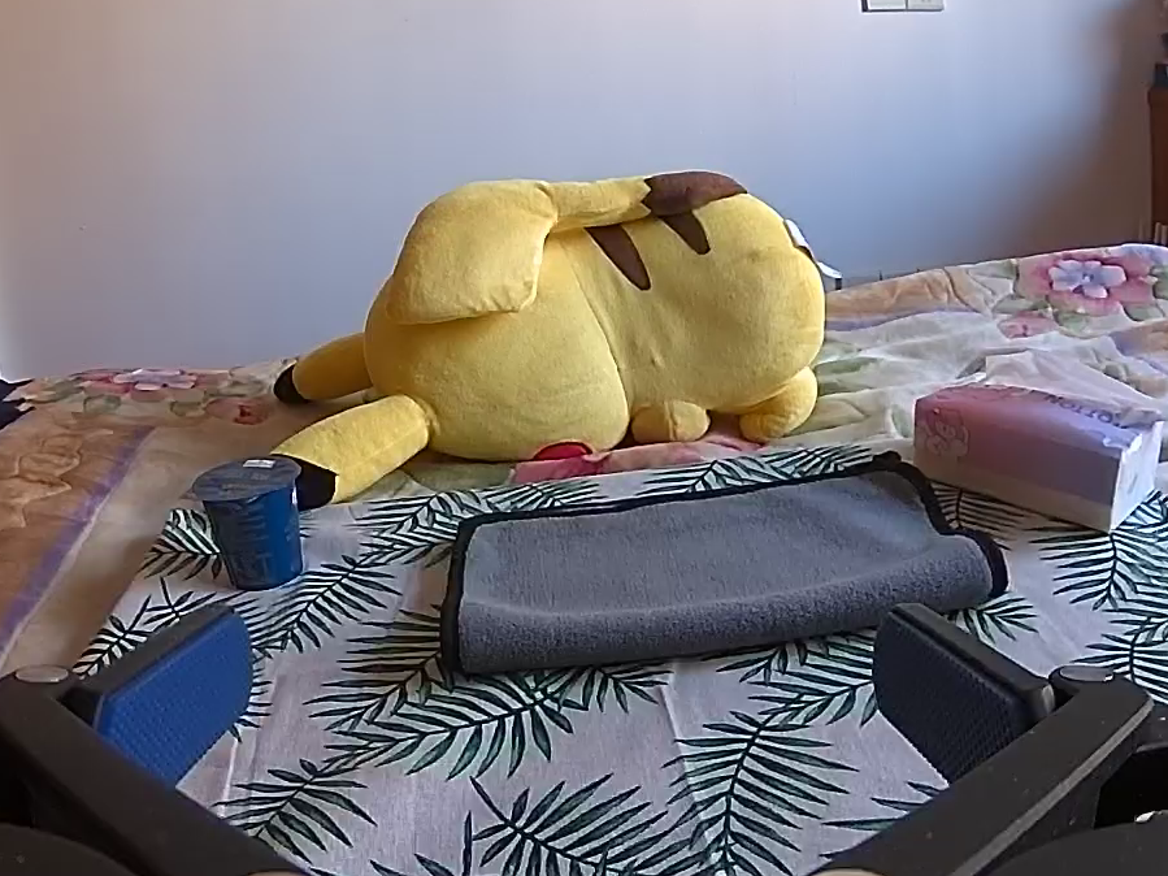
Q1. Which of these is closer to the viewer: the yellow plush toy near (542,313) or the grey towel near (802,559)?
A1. the grey towel

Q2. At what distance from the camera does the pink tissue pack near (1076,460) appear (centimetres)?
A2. Roughly 50 centimetres.

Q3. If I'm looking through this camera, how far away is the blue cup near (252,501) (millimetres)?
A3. The blue cup near (252,501) sits about 517 millimetres away.

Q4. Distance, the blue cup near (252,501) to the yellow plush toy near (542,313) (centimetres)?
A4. About 28 centimetres.

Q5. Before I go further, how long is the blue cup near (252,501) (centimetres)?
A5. I'd put the blue cup near (252,501) at 8 centimetres.

